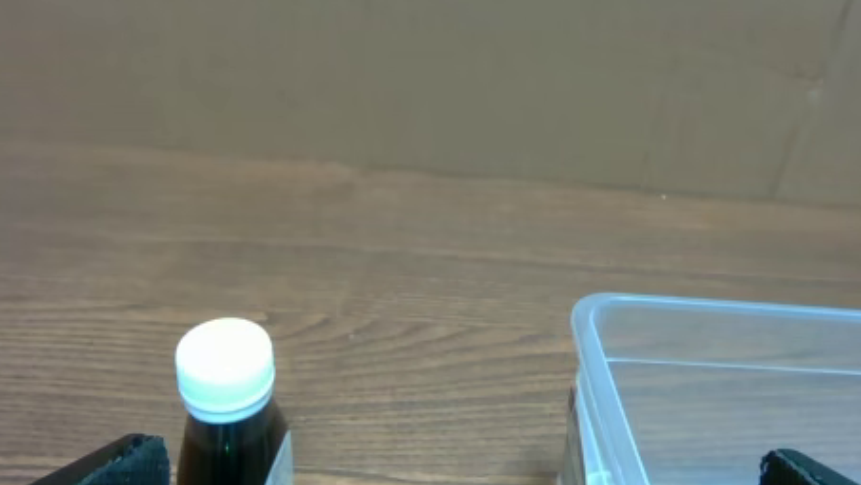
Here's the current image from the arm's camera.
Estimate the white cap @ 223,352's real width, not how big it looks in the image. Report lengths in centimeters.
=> 2.9cm
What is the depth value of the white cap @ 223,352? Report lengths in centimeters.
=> 20.0cm
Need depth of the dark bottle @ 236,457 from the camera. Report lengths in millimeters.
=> 199mm
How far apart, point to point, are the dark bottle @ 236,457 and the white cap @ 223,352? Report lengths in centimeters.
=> 3.4cm
